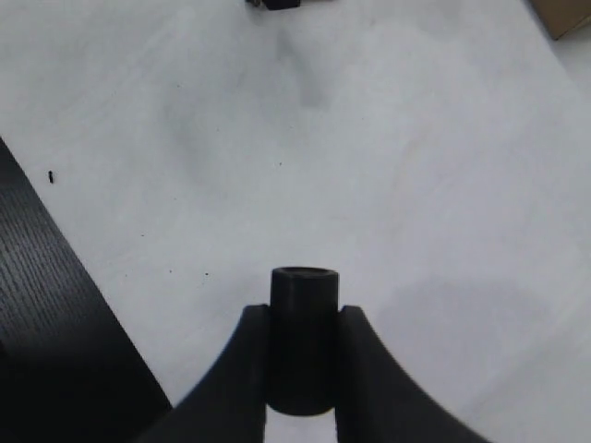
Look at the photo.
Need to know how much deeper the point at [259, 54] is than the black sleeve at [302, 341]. 23.0 centimeters
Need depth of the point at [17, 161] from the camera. 30.3 centimeters
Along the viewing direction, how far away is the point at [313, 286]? 11.0 centimeters
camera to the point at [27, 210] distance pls 29.7 centimeters
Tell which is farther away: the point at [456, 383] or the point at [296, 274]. the point at [456, 383]
